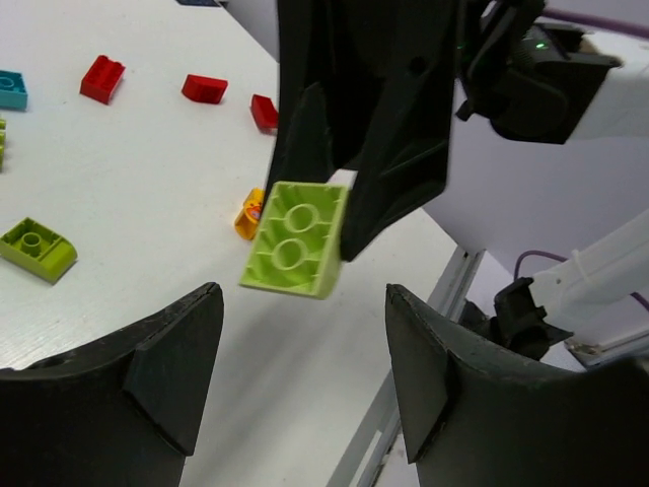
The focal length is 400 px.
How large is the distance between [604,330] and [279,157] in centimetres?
82.7

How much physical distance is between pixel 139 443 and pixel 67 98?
19.40 inches

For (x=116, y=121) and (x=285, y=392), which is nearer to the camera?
(x=285, y=392)

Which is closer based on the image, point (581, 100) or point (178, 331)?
point (178, 331)

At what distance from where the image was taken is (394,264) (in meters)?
0.617

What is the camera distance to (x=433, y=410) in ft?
0.286

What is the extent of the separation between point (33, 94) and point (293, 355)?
400mm

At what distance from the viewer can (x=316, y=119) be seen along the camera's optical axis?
191mm

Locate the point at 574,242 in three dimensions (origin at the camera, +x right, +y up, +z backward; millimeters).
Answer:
(469, 8, -718)

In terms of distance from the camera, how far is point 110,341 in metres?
0.089

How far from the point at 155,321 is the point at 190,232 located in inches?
13.98

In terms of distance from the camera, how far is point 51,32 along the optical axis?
0.493m

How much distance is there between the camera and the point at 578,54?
0.822 feet

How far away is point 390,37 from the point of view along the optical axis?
0.177 meters

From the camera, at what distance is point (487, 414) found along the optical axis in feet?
0.196

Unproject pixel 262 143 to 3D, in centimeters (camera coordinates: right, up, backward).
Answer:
(-8.3, 15.8, -60.5)

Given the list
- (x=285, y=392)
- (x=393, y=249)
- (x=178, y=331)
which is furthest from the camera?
(x=393, y=249)

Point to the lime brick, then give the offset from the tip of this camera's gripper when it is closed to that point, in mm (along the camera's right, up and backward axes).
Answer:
[296,238], offset (-3, 20, -6)
